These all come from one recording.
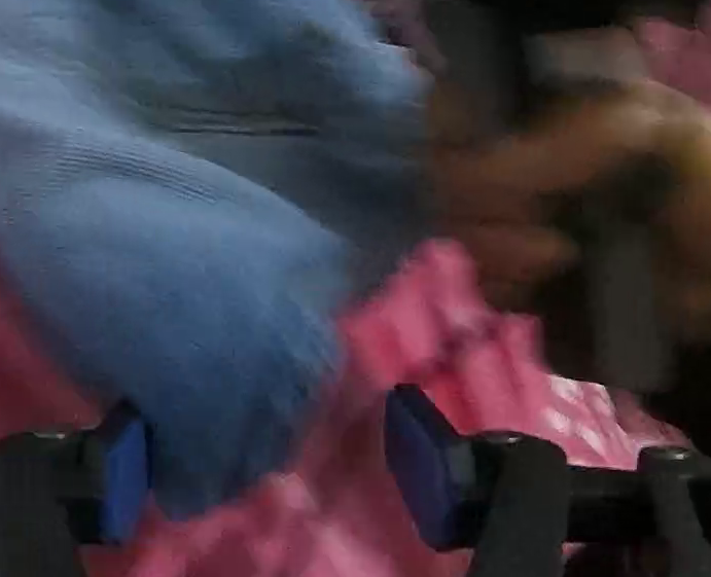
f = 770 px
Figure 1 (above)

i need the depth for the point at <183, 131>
Somewhere near 20.2 cm.

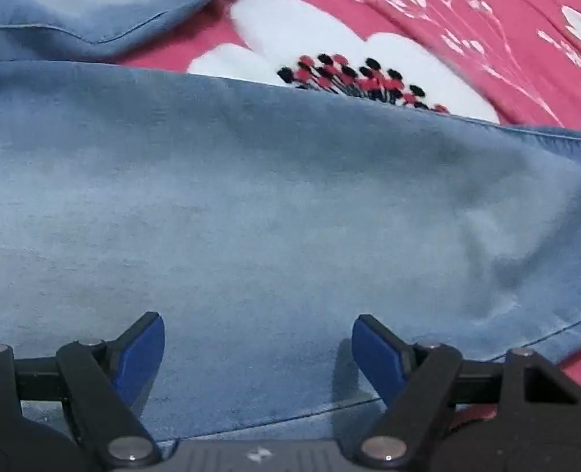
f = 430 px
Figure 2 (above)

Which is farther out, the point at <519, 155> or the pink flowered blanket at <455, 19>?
My answer is the pink flowered blanket at <455, 19>.

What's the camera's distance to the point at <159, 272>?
15.2 cm, roughly.

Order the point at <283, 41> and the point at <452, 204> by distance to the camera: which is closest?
The point at <452, 204>.

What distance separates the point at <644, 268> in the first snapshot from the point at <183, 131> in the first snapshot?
Close to 12.9 cm.

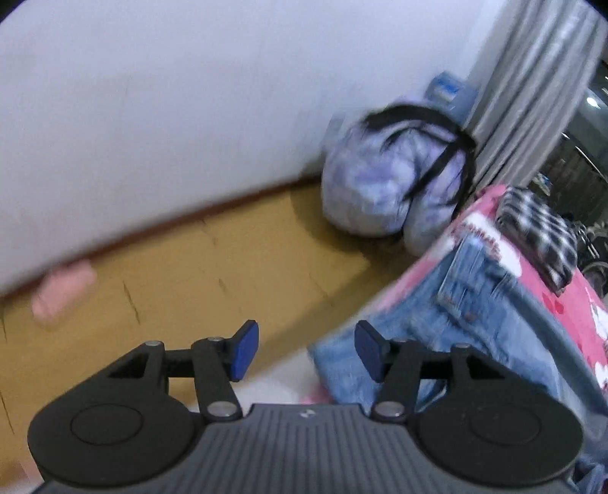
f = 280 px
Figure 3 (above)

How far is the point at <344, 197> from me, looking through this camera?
Roughly 85.2 cm from the viewpoint.

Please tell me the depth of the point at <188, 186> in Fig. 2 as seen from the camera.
Approximately 17.2 cm.

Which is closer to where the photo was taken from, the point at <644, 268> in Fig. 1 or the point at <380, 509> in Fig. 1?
The point at <644, 268> in Fig. 1, I think.

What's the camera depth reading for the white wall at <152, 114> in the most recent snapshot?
It's 55.4 cm away.

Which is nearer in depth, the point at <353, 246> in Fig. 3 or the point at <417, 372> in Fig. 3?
It's the point at <417, 372> in Fig. 3.

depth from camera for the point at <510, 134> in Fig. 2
The camera is 22.4 cm from the point at <510, 134> in Fig. 2.

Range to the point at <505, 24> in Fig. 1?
That's 17.4 cm.

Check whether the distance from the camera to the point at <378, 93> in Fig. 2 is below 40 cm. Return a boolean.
true

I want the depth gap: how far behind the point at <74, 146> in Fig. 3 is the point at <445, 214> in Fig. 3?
Close to 30.7 cm.

